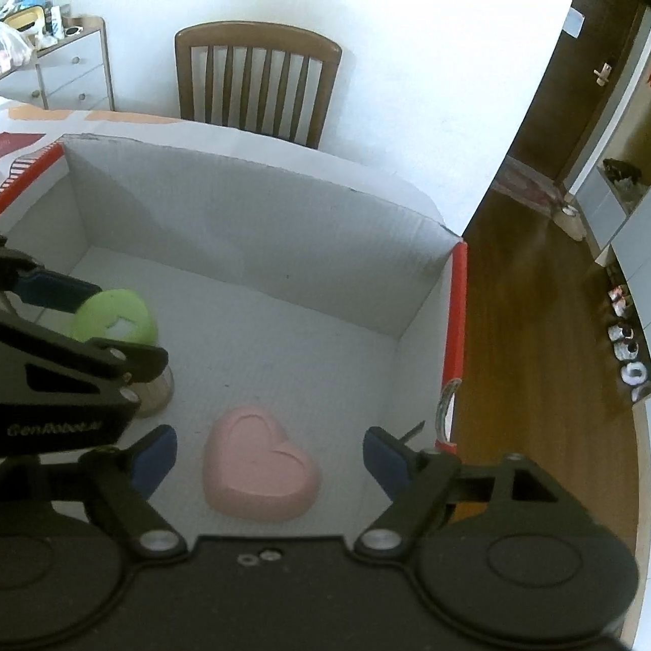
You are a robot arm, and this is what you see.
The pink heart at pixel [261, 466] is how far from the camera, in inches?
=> The estimated depth of the pink heart at pixel [261, 466] from the camera is 7.8 in.
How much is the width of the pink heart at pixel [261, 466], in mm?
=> The pink heart at pixel [261, 466] measures 68 mm across.
